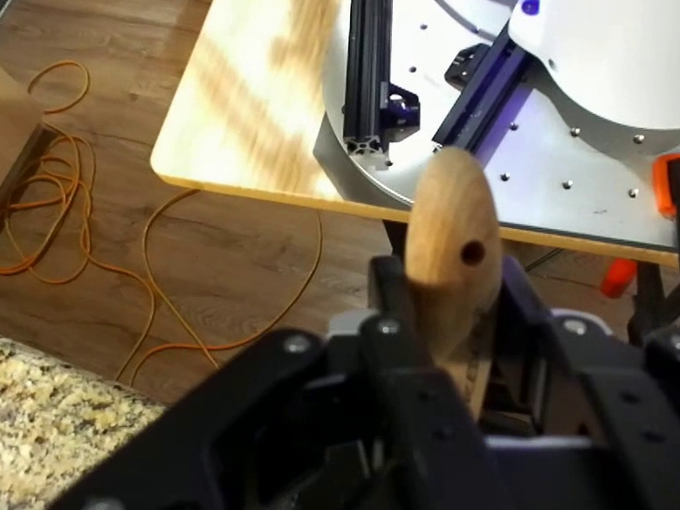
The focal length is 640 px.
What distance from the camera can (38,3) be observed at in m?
1.898

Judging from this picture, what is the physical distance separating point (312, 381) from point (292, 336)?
0.011 meters

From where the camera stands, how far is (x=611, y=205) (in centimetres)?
40.8

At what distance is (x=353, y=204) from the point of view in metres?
0.454

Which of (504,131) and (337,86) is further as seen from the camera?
(337,86)

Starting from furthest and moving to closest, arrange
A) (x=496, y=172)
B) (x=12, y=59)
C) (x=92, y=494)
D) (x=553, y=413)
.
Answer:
(x=12, y=59), (x=496, y=172), (x=553, y=413), (x=92, y=494)

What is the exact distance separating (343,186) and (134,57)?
4.888ft

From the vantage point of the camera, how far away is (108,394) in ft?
1.544

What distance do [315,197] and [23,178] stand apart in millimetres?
1438

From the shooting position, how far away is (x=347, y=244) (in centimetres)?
141.0

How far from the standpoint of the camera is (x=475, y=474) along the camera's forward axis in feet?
0.263

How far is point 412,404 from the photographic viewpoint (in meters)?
0.097

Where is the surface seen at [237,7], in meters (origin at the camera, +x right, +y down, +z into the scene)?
(-0.087, -0.211, 0.541)

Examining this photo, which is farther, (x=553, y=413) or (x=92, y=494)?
(x=553, y=413)

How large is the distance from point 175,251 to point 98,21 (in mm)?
813

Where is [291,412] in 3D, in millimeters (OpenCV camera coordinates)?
(-8, 27, 108)

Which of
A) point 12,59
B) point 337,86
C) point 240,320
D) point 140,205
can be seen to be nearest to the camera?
point 337,86

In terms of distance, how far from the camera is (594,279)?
4.202 ft

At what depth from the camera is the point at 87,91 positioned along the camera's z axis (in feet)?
5.667

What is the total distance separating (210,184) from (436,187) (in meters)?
0.357

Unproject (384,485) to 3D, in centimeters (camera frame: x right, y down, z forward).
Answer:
(0.6, 3.2, 9.0)

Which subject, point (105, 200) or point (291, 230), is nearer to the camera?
point (291, 230)

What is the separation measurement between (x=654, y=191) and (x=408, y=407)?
14.51 inches
